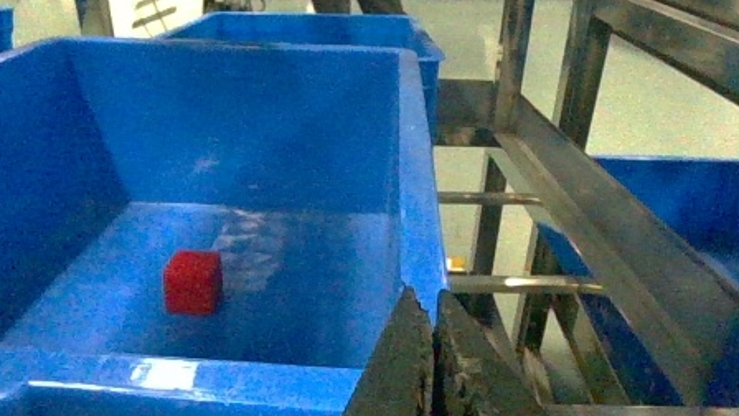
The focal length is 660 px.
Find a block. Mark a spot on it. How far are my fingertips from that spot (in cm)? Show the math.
Where the fingertips would meet: pixel (424, 310), depth ≈ 10.1 cm
Block: pixel (192, 281), depth ≈ 48.9 cm
Ahead = object depth − fingertip depth = 48.9 − 10.1 = 38.8 cm
Right of the fingertips ≈ -13.7 cm
Down from the fingertips ≈ 6.7 cm
Straight-line distance = √(ahead² + right² + down²) = √(38.8² + (-13.7)² + 6.7²) = 41.7 cm
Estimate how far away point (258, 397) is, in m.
0.17
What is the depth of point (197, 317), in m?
0.50
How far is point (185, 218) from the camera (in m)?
0.65
